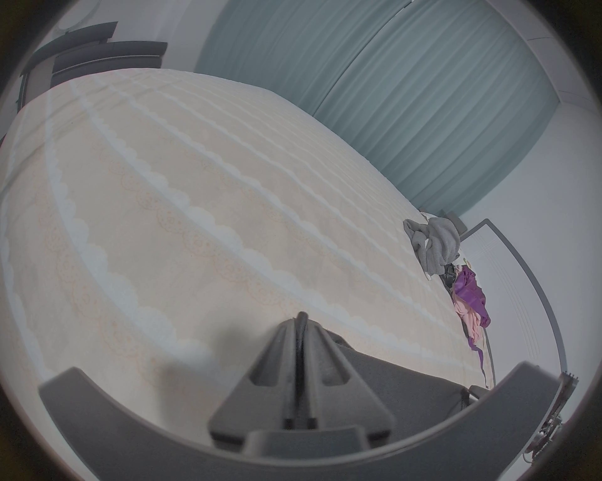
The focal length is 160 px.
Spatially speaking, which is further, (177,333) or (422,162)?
(422,162)

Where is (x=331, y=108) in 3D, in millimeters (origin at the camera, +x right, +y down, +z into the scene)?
(262, -1123, 1130)

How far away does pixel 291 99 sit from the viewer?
1165 millimetres

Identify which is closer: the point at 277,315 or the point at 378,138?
the point at 277,315

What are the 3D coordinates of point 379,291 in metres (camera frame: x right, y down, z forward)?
(0.100, 0.064, 0.188)

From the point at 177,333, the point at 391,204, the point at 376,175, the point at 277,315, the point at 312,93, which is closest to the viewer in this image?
the point at 177,333

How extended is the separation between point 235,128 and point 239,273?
262 mm

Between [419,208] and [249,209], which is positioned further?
[419,208]

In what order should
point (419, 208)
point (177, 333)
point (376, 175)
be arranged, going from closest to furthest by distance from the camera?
point (177, 333), point (376, 175), point (419, 208)

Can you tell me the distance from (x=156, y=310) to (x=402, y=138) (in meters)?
1.65

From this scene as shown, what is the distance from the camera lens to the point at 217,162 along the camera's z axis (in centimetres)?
16.2

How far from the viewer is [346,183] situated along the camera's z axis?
35.8 centimetres

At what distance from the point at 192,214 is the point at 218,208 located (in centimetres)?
2.4

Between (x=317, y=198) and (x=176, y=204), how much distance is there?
7.06 inches

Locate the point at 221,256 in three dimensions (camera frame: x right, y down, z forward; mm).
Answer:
(-56, 11, 109)

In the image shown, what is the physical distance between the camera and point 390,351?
0.14m

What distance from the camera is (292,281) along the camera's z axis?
0.426 feet

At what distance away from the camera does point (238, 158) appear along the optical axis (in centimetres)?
18.8

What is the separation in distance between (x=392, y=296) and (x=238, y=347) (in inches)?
7.91

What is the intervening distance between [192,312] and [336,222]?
0.645 feet

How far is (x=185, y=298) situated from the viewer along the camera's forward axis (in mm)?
81

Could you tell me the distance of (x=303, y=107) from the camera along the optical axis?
1186mm

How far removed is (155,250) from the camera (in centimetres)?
8.3
